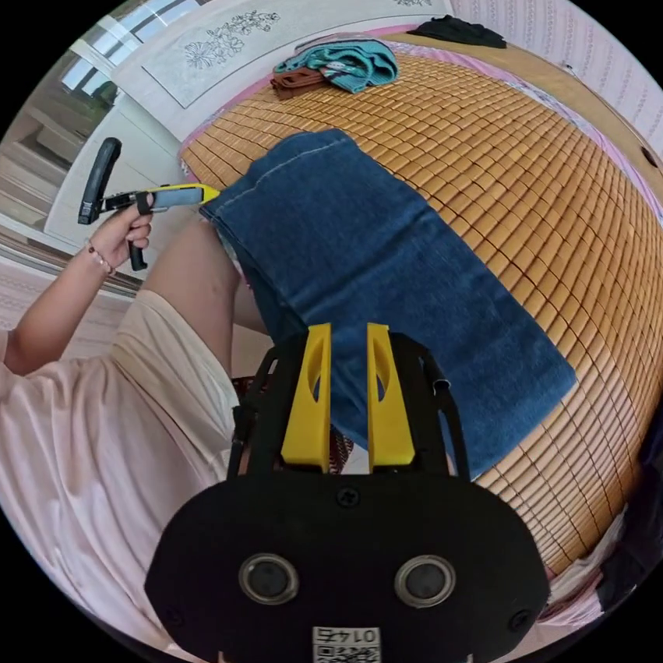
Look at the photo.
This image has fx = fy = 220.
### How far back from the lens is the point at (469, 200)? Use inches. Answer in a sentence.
The z-distance from the camera to the point at (469, 200) is 10 in.

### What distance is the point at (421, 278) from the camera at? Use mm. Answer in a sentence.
The point at (421, 278) has a depth from the camera of 258 mm.

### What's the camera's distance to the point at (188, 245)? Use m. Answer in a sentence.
The distance from the camera to the point at (188, 245) is 0.38 m.

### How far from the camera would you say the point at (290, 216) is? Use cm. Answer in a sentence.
The distance between the lens and the point at (290, 216) is 32 cm.

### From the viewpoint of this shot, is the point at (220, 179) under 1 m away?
yes

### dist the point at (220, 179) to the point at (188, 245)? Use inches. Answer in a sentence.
The point at (220, 179) and the point at (188, 245) sit about 10 in from each other.

